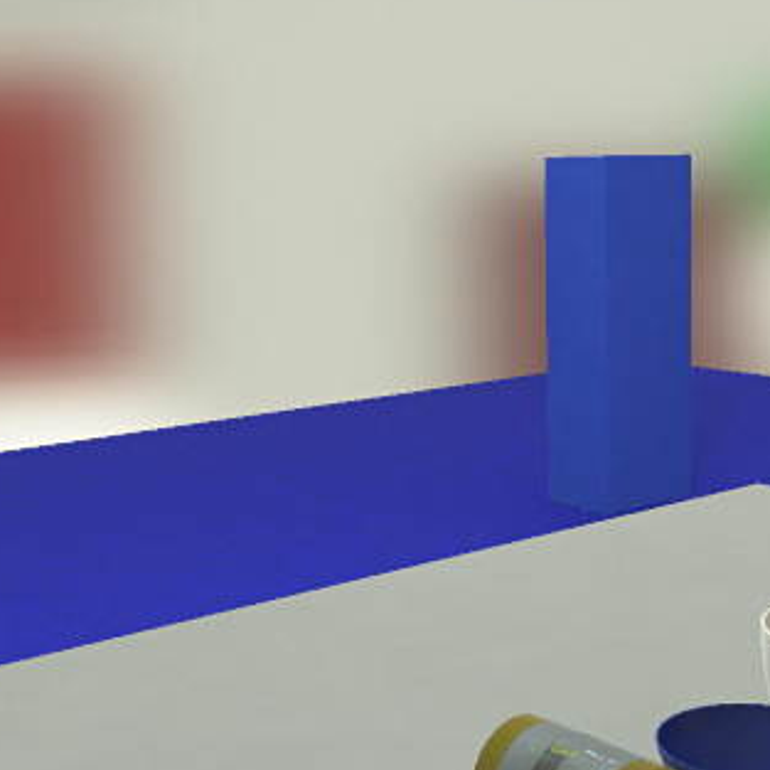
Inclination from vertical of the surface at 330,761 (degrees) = 90
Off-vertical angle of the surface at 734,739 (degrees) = 22
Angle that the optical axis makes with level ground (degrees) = 9
